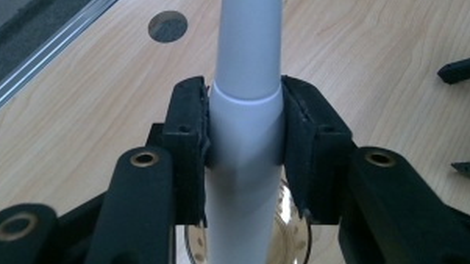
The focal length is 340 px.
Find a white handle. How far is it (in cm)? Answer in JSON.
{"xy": [249, 125], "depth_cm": 9.0}
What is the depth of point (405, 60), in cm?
35.9
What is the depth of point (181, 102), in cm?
9.3
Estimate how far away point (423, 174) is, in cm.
30.3
